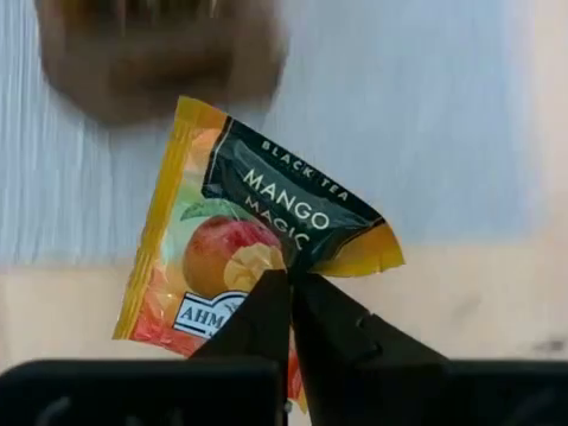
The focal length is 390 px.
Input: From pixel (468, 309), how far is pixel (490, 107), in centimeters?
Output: 9.2 cm.
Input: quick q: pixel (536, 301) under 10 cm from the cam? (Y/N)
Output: N.
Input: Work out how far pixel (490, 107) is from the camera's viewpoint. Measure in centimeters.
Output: 18.3 cm.
